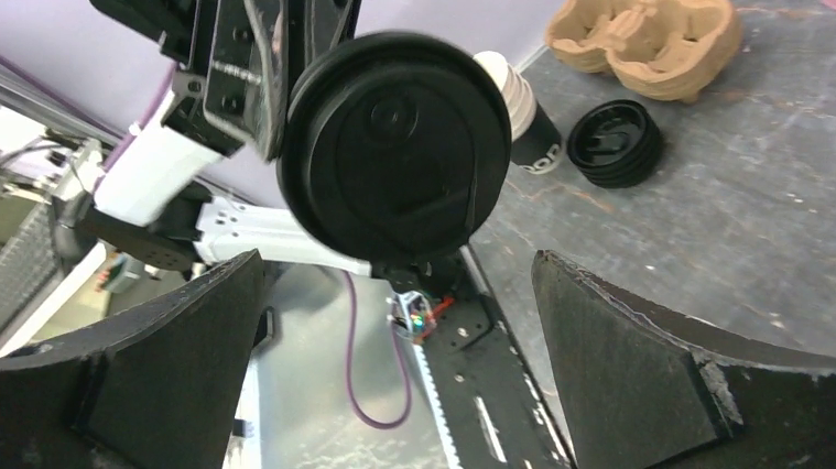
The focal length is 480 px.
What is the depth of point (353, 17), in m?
0.233
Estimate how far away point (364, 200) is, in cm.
16.3
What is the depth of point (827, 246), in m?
0.383
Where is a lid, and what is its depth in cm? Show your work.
Pixel: (392, 163)
Opposite edges: (373, 260), (418, 35)
Span in the image = √((418 − 373)² + (260 − 35)²) = 229 px
True span ≈ 7.9 cm
Depth = focal length × true span ÷ span in the image = 480 × 7.9 ÷ 229 = 16.6 cm
